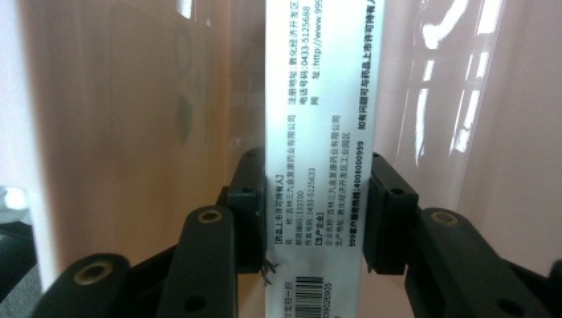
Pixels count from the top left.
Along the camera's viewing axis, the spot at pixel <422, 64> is 0.158 metres out.
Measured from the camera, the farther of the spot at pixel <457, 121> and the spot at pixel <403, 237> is the spot at pixel <457, 121>.
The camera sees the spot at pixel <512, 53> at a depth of 0.148 metres.
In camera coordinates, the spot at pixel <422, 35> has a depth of 0.154 metres.
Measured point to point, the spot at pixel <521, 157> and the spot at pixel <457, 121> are 0.038 metres apart.
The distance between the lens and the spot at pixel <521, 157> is 0.158 metres.
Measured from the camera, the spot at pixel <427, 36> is 0.154 metres away.
